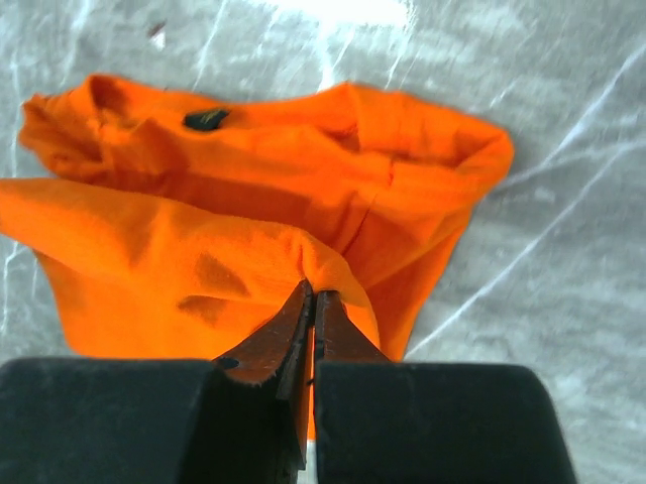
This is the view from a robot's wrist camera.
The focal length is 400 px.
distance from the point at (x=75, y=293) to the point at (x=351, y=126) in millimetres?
Somewhere around 200 millimetres.

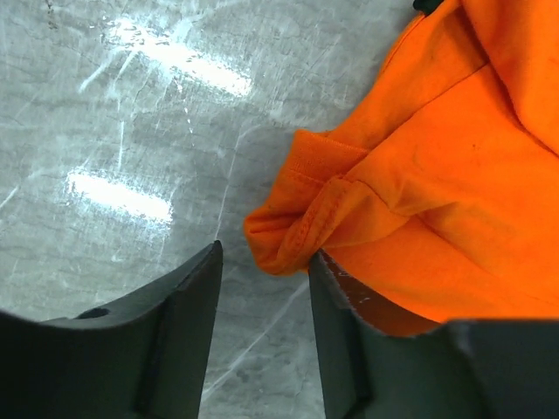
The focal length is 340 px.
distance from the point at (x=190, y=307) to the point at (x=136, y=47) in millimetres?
Somewhere around 105 millimetres.

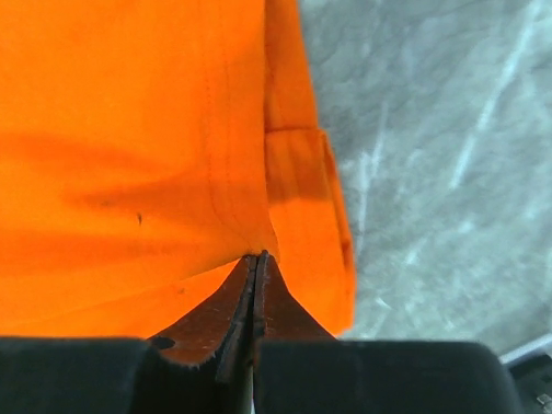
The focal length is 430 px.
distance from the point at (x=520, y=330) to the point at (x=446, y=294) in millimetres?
Somewhere around 72 millimetres.

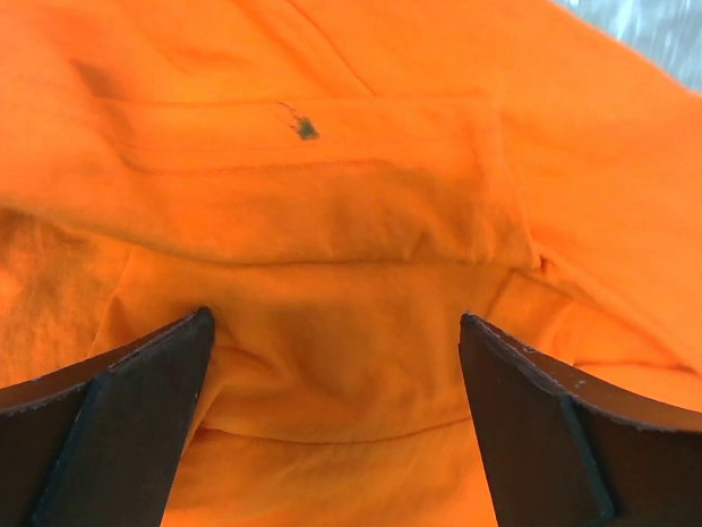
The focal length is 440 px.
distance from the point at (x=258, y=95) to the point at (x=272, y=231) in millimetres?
Somewhere around 47 millimetres.

